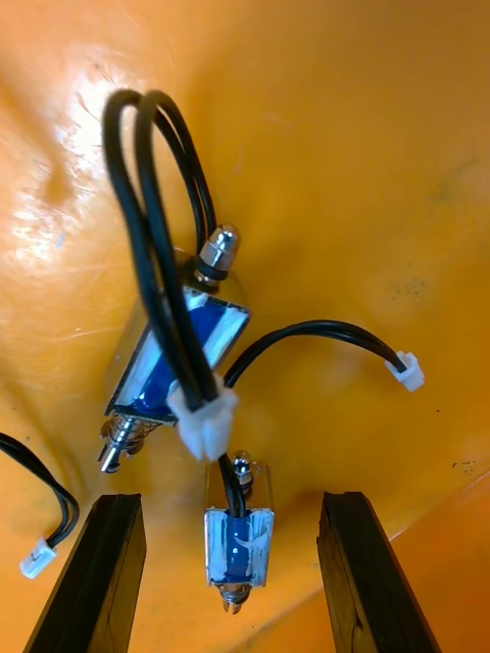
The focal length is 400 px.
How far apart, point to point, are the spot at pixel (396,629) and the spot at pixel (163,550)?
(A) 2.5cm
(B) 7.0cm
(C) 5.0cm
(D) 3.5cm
B
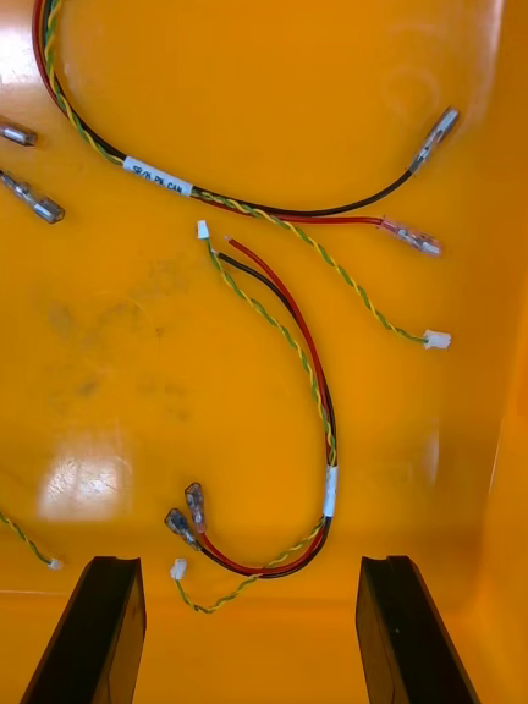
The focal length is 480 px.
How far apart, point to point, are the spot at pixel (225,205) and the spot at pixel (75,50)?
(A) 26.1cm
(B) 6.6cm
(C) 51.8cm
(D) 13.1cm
B
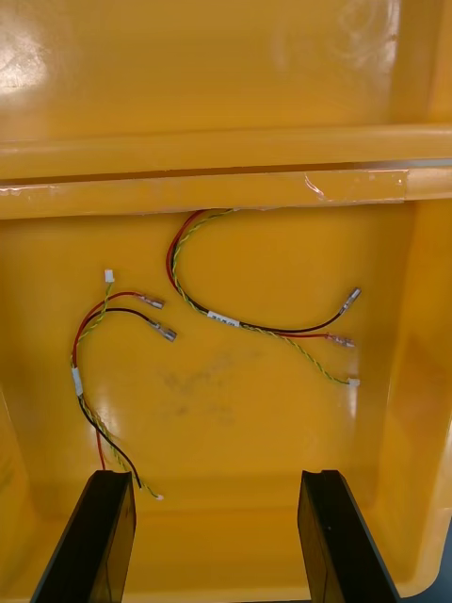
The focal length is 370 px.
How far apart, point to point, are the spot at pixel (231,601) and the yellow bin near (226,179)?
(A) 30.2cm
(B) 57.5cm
A
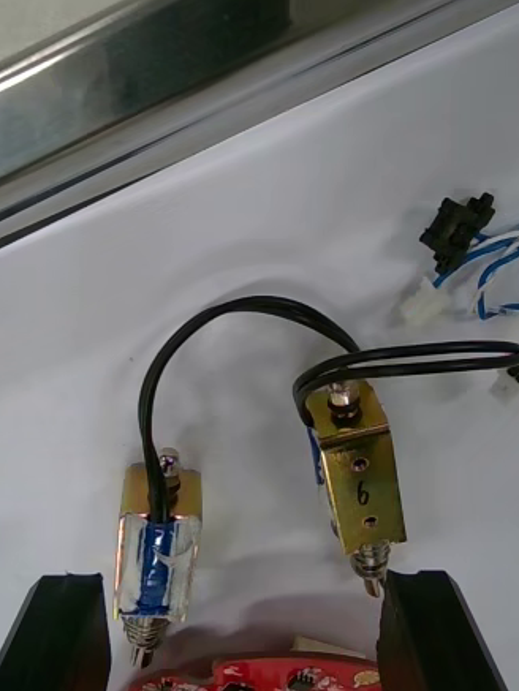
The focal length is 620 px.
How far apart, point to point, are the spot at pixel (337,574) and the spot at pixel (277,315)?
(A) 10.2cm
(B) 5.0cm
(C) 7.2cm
C
